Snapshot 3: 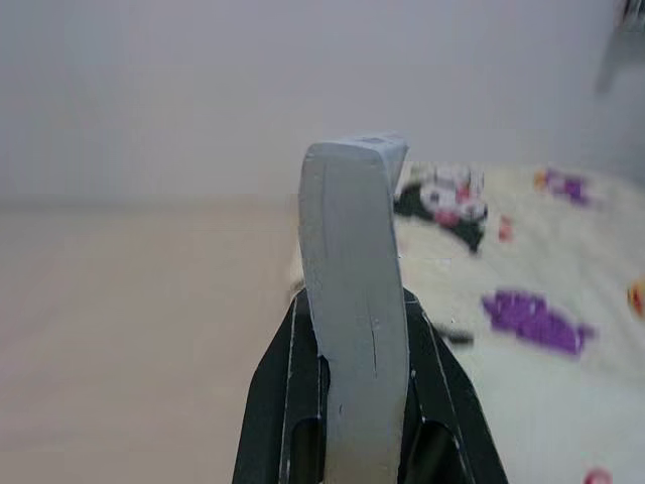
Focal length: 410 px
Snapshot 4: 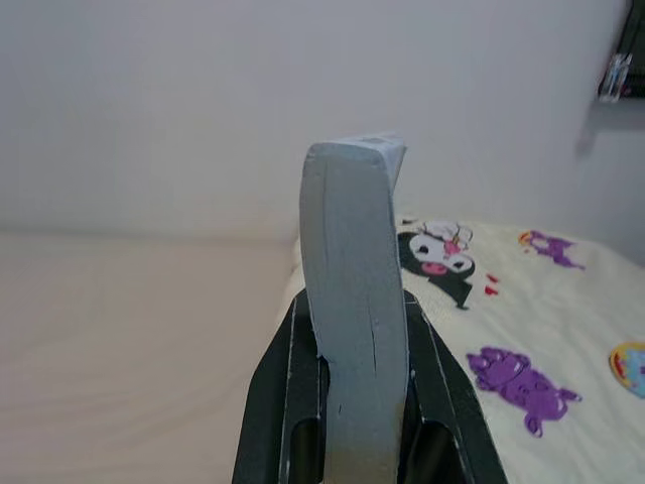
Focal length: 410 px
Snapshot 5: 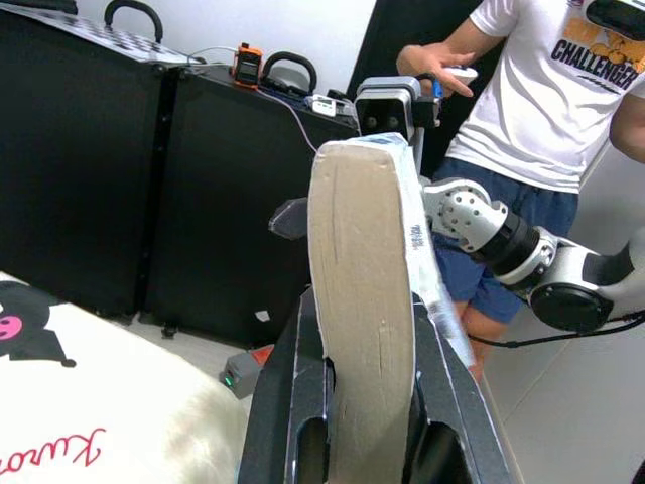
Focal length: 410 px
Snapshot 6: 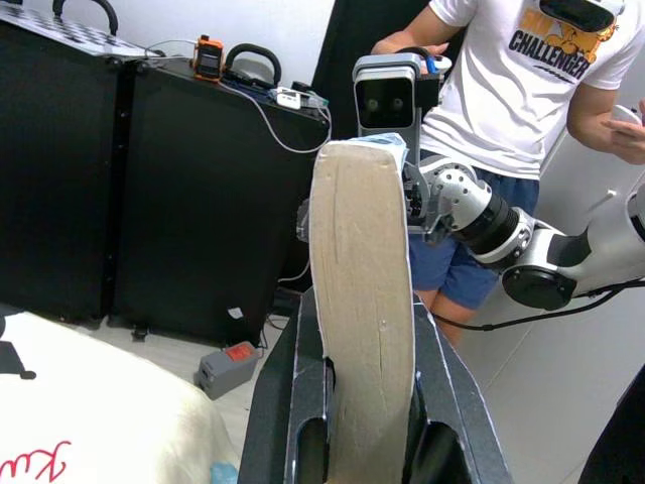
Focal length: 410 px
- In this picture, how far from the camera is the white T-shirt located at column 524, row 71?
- roughly 967 mm
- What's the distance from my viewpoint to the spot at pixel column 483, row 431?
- roughly 62 mm
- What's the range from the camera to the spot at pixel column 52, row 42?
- roughly 853 mm
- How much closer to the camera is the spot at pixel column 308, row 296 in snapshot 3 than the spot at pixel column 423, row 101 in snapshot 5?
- 233 mm
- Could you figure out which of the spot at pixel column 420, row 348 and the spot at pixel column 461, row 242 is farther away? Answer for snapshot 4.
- the spot at pixel column 461, row 242
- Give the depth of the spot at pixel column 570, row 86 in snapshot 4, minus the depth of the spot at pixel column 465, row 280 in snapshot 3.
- 286 mm
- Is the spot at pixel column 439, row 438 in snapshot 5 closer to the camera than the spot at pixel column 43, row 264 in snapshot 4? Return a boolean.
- true
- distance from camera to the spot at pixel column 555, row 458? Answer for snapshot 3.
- roughly 270 mm
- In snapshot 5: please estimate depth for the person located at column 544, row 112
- roughly 960 mm
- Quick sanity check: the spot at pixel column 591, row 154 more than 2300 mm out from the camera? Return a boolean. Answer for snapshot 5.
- false
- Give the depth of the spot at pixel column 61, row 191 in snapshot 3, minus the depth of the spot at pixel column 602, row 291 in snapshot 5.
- 468 mm
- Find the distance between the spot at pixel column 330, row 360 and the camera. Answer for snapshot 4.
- roughly 70 mm
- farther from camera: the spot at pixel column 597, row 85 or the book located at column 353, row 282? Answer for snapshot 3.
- the spot at pixel column 597, row 85
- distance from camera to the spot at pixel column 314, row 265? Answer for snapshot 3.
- roughly 70 mm
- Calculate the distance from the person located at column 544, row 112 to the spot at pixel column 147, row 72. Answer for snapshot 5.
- roughly 917 mm
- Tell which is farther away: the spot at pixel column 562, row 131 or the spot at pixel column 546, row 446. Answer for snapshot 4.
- the spot at pixel column 562, row 131
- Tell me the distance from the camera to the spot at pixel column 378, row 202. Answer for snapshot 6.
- roughly 69 mm
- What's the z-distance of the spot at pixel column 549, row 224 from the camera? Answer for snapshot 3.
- roughly 636 mm
